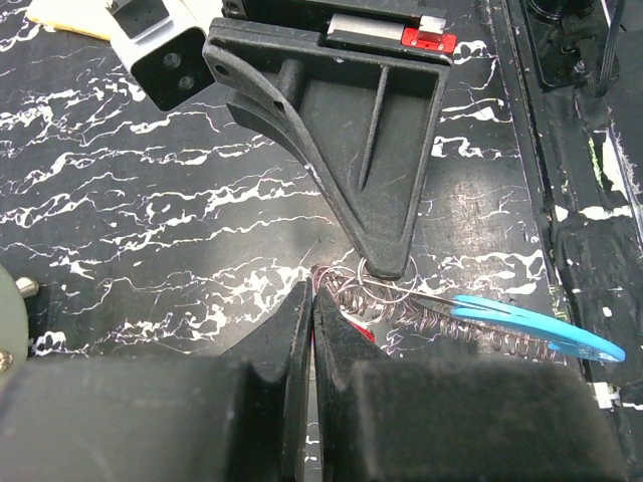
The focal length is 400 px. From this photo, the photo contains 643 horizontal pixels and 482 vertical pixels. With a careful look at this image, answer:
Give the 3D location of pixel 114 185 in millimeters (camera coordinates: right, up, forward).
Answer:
(-237, 69, 464)

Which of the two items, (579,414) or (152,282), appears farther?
(152,282)

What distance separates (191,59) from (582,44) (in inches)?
15.38

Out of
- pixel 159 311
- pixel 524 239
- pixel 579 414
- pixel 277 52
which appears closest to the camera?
pixel 579 414

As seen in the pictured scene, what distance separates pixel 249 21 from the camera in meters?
0.160

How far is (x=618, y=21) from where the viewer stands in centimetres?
38.1

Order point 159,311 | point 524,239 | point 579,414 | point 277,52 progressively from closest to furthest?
point 579,414 → point 277,52 → point 524,239 → point 159,311

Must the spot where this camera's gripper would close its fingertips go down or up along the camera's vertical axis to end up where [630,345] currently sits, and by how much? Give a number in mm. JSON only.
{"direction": "down", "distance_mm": 68}

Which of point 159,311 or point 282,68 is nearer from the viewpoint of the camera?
point 282,68

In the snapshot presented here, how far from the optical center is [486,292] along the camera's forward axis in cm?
35.9

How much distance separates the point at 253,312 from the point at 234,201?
12.2 centimetres

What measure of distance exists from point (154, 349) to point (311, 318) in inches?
13.45

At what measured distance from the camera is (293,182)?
42.0 centimetres

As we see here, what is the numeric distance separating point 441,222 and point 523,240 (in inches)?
2.97

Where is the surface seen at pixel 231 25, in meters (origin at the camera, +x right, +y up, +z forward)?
(-0.034, 0.090, 0.160)

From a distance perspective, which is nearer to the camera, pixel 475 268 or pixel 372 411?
pixel 372 411

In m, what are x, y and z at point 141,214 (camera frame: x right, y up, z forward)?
(-0.197, 0.034, 0.448)

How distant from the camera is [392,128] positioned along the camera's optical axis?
0.518ft

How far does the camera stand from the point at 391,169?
0.510 ft

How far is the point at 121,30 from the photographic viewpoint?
7.17 inches

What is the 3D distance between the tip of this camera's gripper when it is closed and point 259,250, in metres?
0.267

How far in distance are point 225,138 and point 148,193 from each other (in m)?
0.110

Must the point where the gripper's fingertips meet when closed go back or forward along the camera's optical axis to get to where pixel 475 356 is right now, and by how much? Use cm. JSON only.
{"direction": "forward", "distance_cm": 20.0}

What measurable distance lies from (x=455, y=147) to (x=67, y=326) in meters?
0.459

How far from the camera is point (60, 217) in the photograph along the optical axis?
469 millimetres

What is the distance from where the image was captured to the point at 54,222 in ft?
1.540

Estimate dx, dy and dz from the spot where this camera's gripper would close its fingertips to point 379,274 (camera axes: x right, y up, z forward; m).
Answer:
(0.027, 0.007, 0.001)
